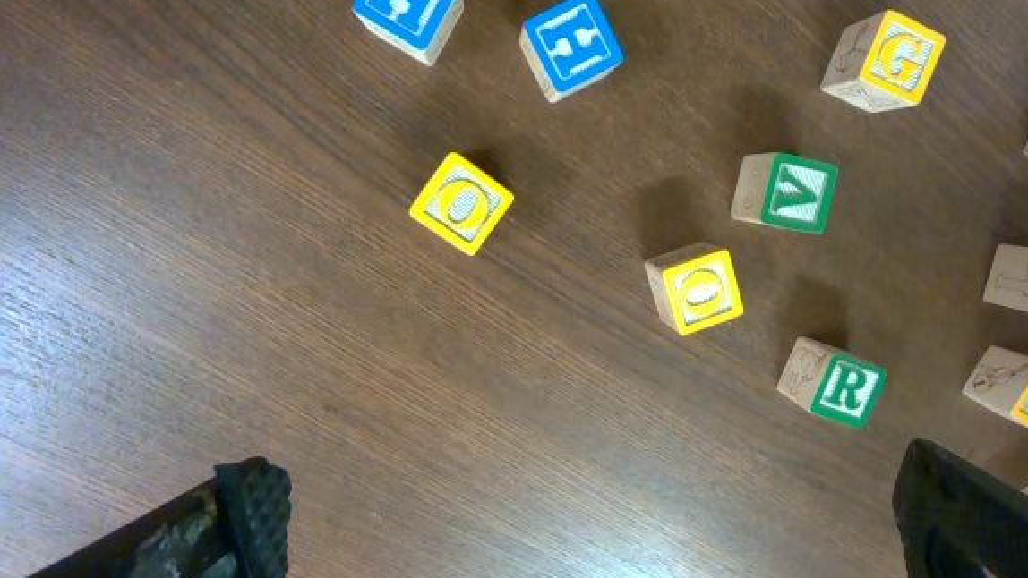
If this image were rotated a full 360 degrees, on which side of the wooden letter block @ (690, 272) would the yellow block @ (462, 201) be, left or right?
Left.
To carry the wooden letter block @ (690, 272) over to the yellow block @ (462, 201), should the arm head toward the right side of the frame?
No.
